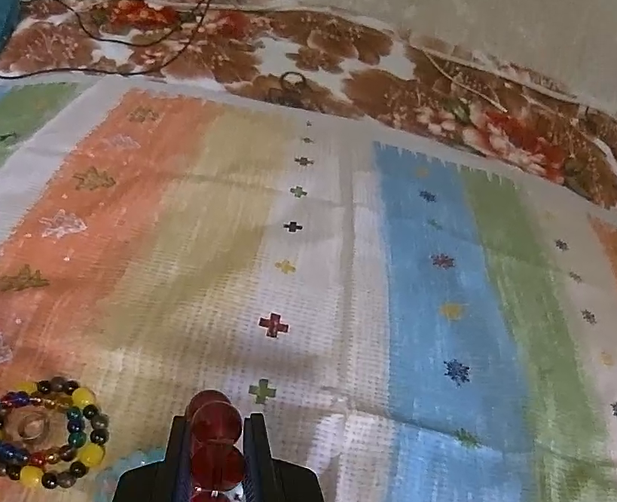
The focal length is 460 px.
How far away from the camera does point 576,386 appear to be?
34.3 centimetres

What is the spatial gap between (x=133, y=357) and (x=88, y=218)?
15.2cm

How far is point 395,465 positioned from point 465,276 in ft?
0.689

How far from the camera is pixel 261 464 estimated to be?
0.090 metres

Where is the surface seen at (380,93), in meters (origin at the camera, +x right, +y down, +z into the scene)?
(0.114, -0.240, 0.674)

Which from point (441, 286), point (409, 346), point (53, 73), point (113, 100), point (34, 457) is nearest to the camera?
point (34, 457)

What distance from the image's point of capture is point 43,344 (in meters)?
0.262

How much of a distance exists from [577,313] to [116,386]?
0.432 m

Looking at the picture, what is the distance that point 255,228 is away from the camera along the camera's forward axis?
391 mm

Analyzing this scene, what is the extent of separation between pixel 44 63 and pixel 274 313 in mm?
587

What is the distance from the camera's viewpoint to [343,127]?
58.6cm

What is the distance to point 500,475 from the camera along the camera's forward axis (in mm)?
262

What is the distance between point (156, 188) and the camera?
40.5 cm

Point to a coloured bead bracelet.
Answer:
[76, 459]

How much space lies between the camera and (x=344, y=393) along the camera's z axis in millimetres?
281

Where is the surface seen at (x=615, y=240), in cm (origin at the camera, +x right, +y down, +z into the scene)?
(44.6, -3.3, 56.4)

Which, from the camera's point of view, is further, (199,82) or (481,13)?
(481,13)

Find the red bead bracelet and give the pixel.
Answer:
(215, 466)

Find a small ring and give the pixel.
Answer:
(36,429)

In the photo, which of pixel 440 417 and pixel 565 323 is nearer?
pixel 440 417
